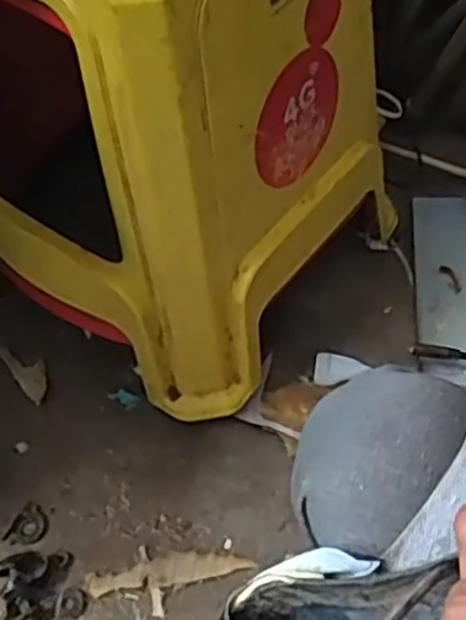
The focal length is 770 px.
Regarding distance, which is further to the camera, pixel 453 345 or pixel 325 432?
pixel 453 345

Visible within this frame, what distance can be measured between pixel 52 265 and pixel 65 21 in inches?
10.12

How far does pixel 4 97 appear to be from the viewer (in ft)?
2.02

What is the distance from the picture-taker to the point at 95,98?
0.52 metres

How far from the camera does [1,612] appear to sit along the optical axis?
2.212ft

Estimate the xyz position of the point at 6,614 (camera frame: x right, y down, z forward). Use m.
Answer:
(-0.189, 0.256, 0.668)

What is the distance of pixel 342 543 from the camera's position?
0.33m

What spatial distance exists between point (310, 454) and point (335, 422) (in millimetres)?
19

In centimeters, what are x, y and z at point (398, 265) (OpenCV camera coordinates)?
(19.1, -5.1, 87.3)

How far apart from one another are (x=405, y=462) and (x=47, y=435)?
52.0 cm

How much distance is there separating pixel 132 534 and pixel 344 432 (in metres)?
0.42

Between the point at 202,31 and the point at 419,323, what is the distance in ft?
1.42

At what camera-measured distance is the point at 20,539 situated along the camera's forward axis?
713mm

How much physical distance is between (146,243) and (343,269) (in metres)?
0.34

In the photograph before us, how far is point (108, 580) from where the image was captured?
687mm

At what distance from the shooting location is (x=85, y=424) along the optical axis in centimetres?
77.7

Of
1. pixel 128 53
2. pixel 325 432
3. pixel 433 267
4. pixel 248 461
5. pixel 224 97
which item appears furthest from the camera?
pixel 433 267

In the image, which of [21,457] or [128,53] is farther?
[21,457]

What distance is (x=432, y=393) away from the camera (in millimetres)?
342

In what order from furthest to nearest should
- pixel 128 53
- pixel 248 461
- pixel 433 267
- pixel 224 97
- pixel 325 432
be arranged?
pixel 433 267 > pixel 248 461 > pixel 224 97 > pixel 128 53 > pixel 325 432

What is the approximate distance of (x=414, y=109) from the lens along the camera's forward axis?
95.3 centimetres

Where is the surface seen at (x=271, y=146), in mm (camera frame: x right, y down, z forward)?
(31, -132, 613)
